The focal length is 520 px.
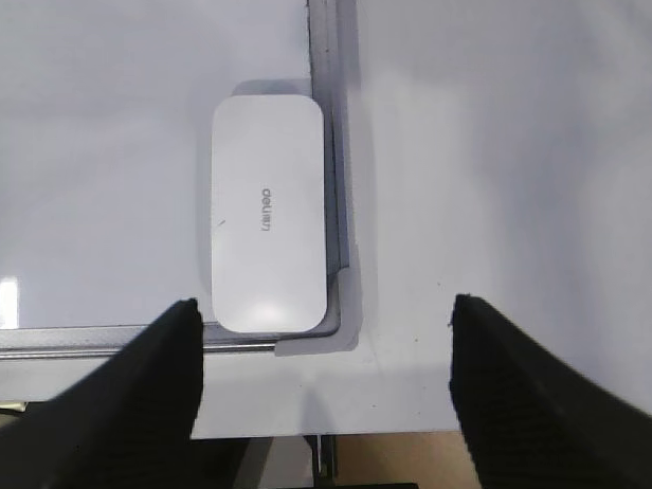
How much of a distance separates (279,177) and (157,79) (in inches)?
4.39

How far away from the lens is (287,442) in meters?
0.326

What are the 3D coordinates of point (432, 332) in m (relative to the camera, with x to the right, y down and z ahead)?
(0.063, 0.053, 0.312)

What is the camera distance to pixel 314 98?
30.9 cm

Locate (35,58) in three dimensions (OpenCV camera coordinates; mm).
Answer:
(-180, -115, 321)

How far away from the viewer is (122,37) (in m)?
0.320

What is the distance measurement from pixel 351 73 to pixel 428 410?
8.21 inches

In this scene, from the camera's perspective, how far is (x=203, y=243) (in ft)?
1.023

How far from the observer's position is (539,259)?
31.1 cm

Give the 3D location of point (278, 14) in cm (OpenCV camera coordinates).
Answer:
(-2.9, -14.1, 31.4)

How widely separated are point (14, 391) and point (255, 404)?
0.146 meters

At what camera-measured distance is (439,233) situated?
0.314 meters

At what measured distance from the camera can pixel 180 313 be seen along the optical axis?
108 mm

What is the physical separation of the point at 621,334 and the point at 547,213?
0.269 feet

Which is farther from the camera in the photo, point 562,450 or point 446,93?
point 446,93

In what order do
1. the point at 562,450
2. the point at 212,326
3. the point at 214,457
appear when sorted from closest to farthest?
the point at 562,450 < the point at 212,326 < the point at 214,457

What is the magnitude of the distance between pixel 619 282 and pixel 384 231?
14.1 cm

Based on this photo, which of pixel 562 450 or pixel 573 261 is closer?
pixel 562 450

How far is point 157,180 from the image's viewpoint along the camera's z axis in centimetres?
31.5

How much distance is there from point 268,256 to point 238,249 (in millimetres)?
16

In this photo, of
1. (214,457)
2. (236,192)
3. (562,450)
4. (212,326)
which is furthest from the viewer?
(214,457)

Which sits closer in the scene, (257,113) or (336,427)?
(257,113)

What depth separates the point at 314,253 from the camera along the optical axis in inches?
10.74
